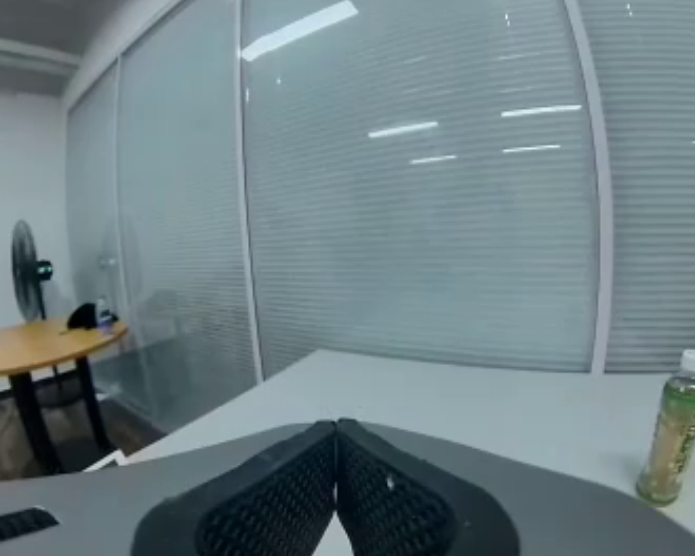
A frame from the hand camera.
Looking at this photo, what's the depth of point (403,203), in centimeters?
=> Roughly 83.9 centimeters.
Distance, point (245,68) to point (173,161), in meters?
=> approx 0.519 meters
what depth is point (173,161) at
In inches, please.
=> Its depth is about 48.2 inches.
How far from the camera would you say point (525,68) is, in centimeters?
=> 64.2 centimeters.
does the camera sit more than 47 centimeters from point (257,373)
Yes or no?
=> Yes.
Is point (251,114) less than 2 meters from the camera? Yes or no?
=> Yes.
